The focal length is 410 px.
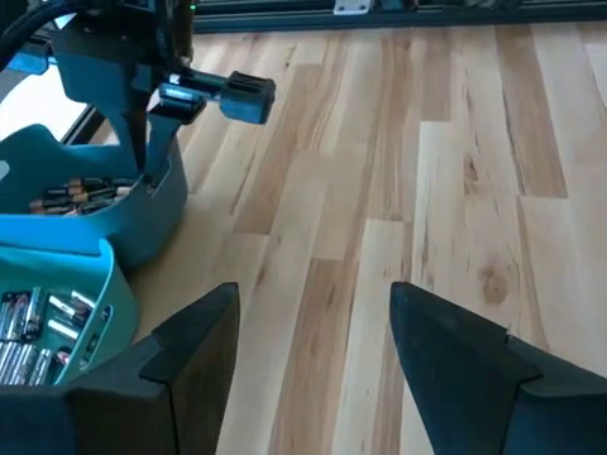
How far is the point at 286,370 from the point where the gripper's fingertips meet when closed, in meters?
0.22

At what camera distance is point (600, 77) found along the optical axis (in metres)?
0.47

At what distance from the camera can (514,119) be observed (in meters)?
0.45

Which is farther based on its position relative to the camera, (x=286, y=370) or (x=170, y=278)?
(x=170, y=278)

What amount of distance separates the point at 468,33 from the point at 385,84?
150mm

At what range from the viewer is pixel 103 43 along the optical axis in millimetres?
241

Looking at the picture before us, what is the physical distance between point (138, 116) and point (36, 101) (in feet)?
2.92

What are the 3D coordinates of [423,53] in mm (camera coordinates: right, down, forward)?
(155, -226, 540)

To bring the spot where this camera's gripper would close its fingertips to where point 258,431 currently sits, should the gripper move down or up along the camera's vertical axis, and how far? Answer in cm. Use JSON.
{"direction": "down", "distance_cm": 12.6}

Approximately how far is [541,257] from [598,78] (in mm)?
261

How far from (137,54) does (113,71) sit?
0.02 meters

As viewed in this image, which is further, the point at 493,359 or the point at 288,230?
the point at 288,230

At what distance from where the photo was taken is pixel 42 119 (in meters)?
0.93

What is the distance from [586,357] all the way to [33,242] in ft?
1.45

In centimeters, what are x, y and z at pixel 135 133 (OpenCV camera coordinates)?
(-12.6, -7.1, 30.1)

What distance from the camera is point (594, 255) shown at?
1.117 ft

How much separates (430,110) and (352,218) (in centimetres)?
17.6

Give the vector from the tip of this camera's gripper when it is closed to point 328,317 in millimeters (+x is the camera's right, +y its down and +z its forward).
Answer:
(15, 54, 225)

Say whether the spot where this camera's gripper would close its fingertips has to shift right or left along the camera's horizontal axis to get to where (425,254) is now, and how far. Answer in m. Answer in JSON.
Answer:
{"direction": "right", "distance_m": 0.100}

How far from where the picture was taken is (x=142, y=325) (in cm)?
34.9

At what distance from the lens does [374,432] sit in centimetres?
28.0

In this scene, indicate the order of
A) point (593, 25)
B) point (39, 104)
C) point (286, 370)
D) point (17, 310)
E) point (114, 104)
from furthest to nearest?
point (39, 104), point (593, 25), point (17, 310), point (286, 370), point (114, 104)

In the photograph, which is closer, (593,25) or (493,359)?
(493,359)

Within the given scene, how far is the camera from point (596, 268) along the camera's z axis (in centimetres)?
33.4

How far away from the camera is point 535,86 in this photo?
47.5cm

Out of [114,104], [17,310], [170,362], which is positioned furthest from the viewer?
[17,310]

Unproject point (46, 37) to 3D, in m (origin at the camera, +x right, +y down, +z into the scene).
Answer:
(-0.166, -0.123, 0.255)
